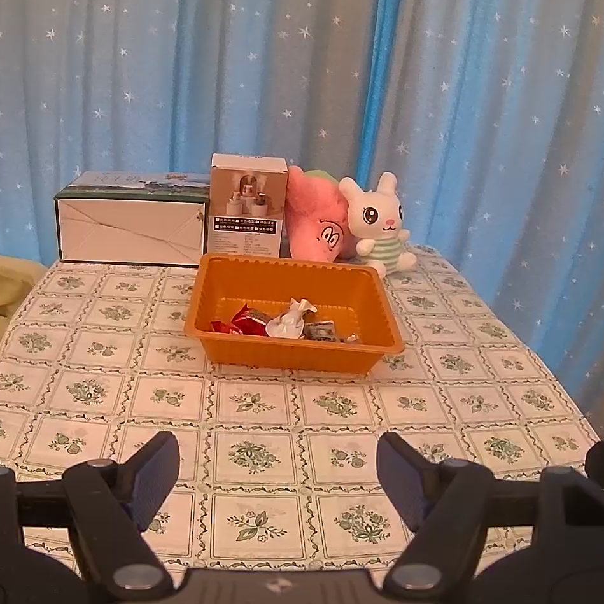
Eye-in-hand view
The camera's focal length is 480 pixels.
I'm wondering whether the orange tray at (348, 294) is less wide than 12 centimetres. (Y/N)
N
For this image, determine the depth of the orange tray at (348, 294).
75.8 centimetres
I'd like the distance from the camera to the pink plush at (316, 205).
85.6 centimetres
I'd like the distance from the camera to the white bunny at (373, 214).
83.3 centimetres
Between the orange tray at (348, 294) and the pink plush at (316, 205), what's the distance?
20.2 centimetres
